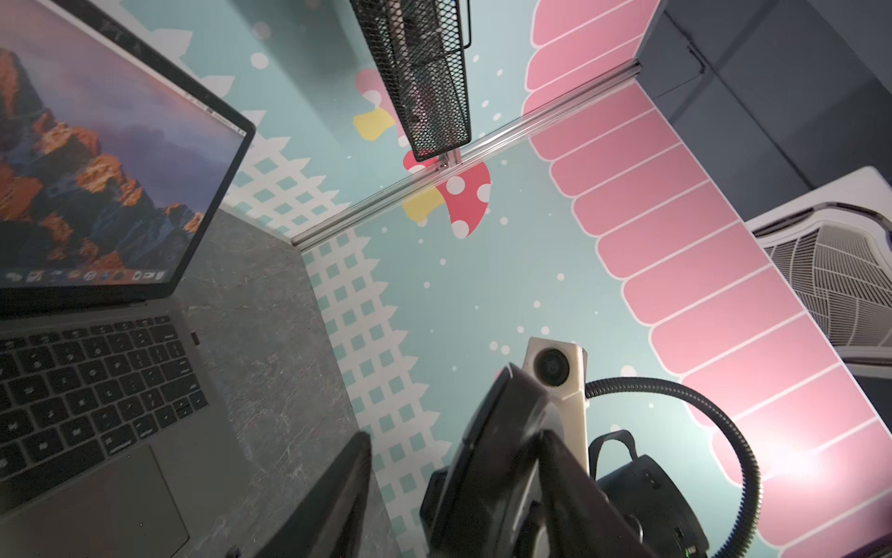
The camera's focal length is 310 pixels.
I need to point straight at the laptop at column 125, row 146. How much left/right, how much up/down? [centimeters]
25.2 left, 6.0 up

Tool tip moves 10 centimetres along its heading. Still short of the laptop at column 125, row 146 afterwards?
Yes.

